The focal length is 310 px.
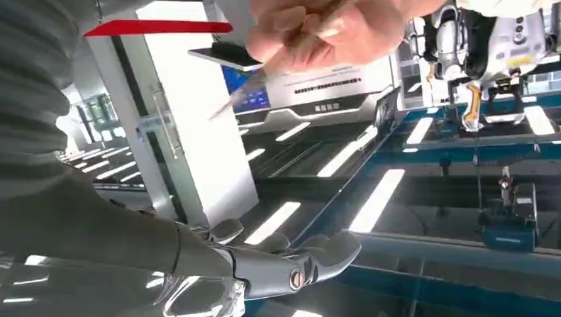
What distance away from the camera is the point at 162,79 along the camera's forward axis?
3.182m

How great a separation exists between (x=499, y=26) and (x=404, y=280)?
1536 millimetres

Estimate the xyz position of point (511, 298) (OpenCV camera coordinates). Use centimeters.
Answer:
(129.3, 78.7, 170.6)

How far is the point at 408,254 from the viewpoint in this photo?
2.284 m

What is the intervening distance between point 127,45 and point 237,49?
251.0 cm

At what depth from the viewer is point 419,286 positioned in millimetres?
1964

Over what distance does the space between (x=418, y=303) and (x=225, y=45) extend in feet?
6.479

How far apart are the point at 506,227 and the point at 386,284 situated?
2.673 feet

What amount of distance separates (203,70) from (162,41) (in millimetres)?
571

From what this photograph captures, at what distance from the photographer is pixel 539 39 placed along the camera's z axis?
1.533m

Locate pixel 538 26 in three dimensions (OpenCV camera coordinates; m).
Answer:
(1.254, -0.642, 1.509)

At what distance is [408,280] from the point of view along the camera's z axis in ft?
6.432

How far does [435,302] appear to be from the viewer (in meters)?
1.952

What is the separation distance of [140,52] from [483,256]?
3.515 m

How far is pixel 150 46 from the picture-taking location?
10.314 feet

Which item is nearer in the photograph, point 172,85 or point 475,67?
point 475,67

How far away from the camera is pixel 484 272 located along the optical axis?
194.5cm

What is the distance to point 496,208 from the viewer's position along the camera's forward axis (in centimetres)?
196.2

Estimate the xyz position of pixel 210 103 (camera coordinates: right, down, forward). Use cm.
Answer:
(-84.4, -65.5, 367.9)

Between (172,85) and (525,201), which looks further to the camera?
(172,85)
